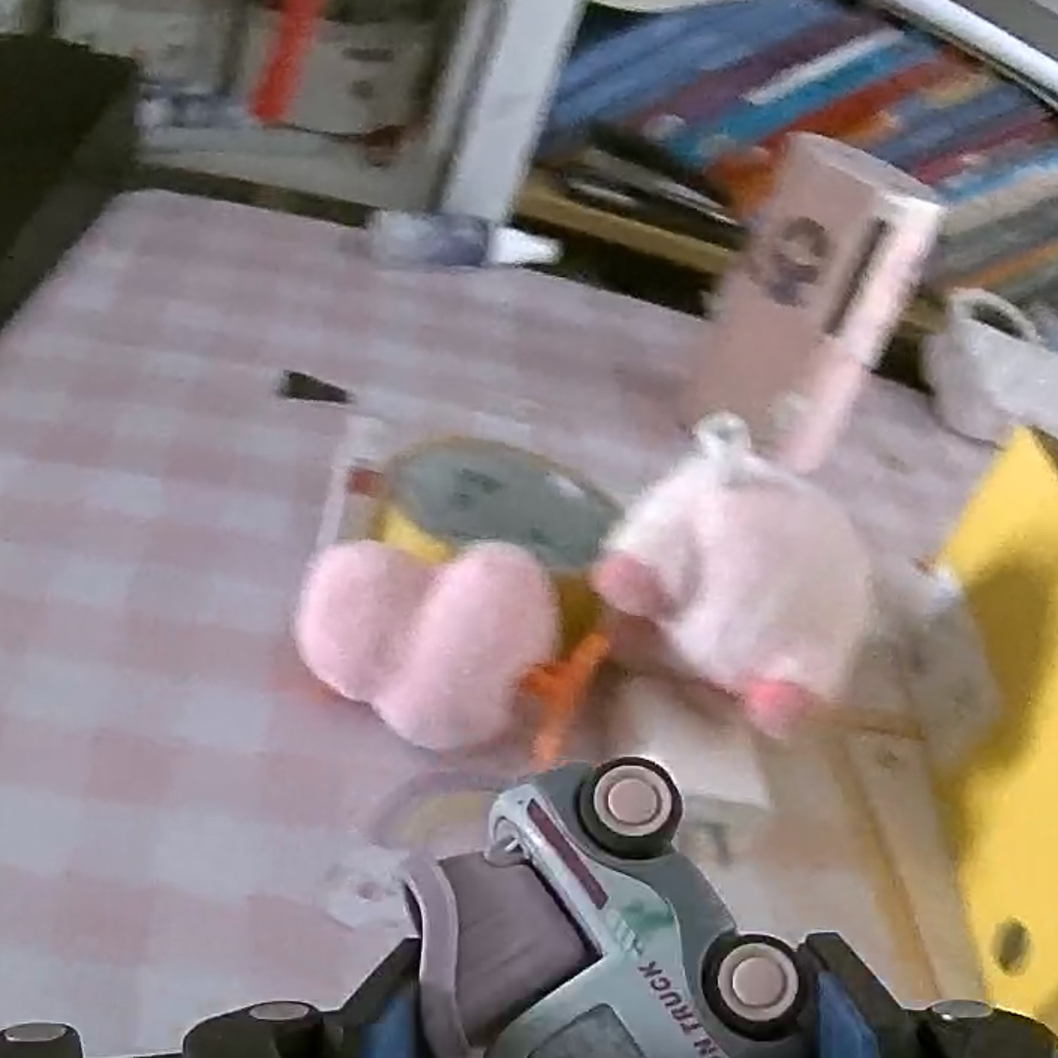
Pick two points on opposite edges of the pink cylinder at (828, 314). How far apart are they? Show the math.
True span ≈ 8.4 cm
Opposite edges: (733, 265), (885, 343)
Span in the image = √((885 - 733)² + (343 - 265)²) = 171 px
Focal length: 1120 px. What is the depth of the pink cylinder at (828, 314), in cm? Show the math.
Distance = focal length × true span / span in the image = 1120 × 8.4 / 171 = 55.0 cm
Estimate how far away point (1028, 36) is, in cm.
72.5
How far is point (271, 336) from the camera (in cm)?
50.3
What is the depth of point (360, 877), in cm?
30.2
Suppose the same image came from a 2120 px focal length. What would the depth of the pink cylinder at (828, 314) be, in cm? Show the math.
Distance = focal length × true span / span in the image = 2120 × 8.4 / 171 = 104.1 cm
